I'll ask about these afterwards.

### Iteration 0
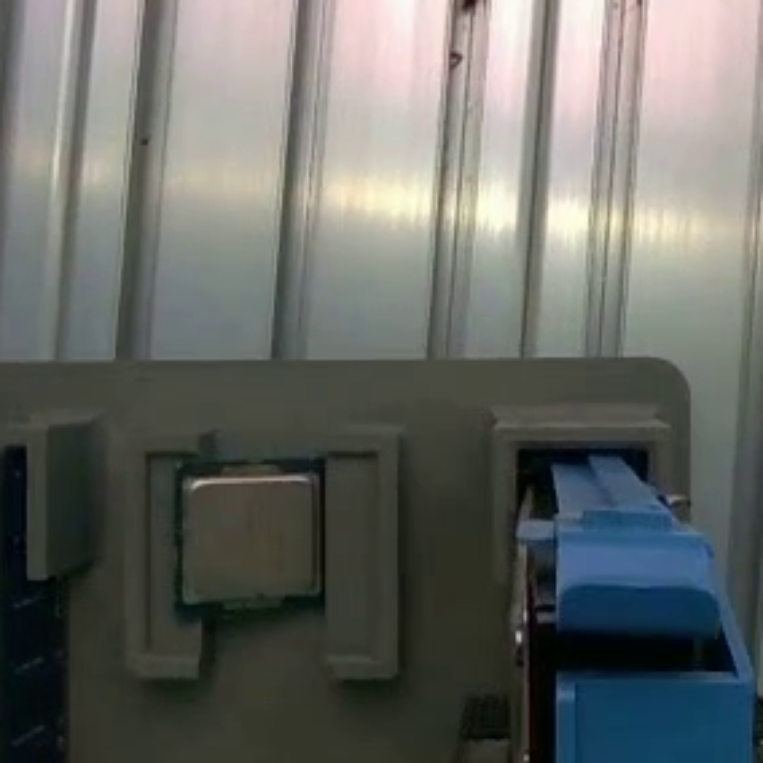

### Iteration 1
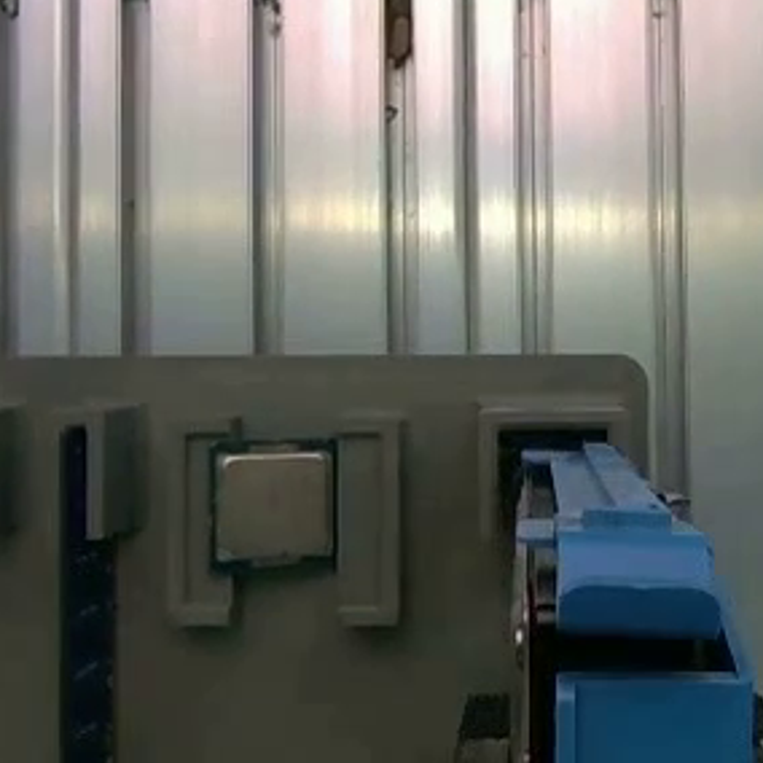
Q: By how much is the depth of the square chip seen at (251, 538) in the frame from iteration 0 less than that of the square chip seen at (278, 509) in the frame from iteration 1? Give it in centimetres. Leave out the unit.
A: 5.1
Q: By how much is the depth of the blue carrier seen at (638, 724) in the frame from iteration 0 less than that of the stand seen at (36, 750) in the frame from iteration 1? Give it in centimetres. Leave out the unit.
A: 19.2

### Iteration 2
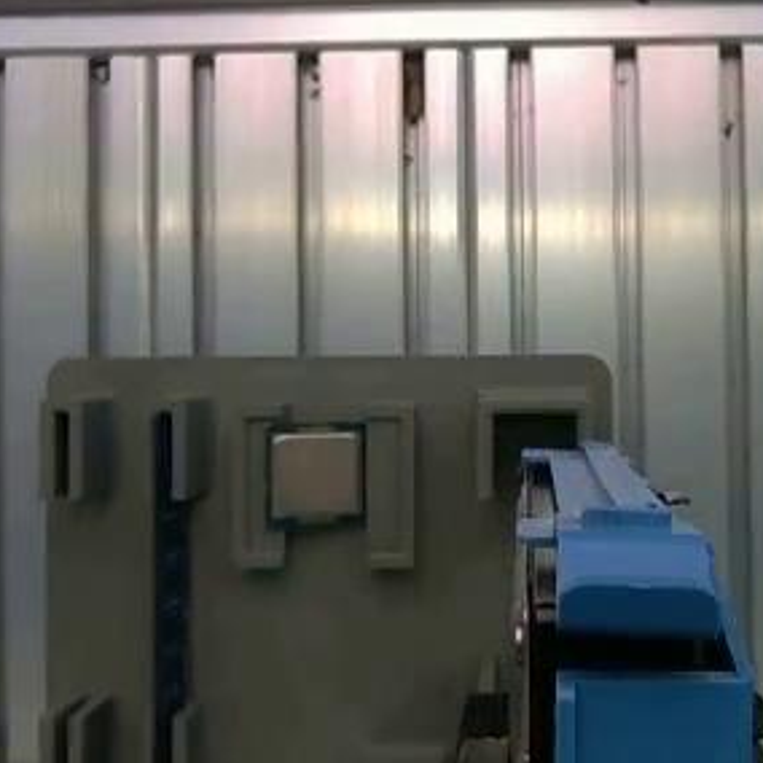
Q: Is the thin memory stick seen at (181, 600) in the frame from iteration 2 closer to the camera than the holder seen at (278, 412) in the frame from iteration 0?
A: no
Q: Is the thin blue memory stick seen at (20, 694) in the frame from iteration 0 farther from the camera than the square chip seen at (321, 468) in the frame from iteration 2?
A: no
